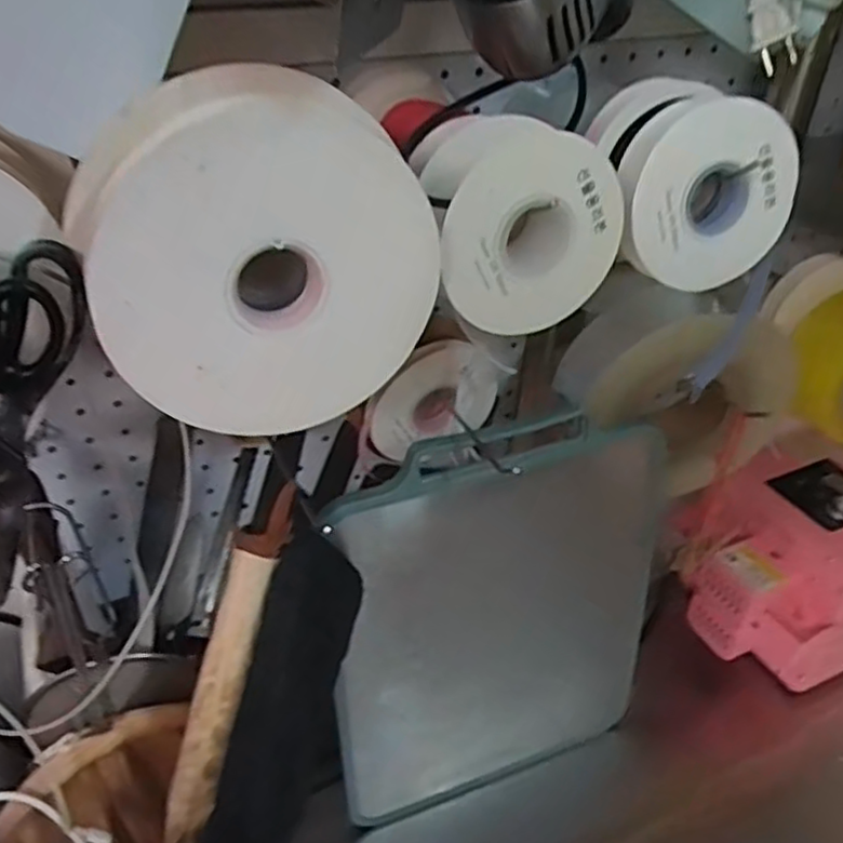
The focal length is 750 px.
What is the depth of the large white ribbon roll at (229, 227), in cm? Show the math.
Opposite edges: (64, 239), (439, 239)
True size ≈ 17.3 cm
Apparent size = 439 − 64 = 375 px
Distance from the camera = focal length × true size ÷ apparent size = 750 × 17.3 ÷ 375 = 34.6 cm
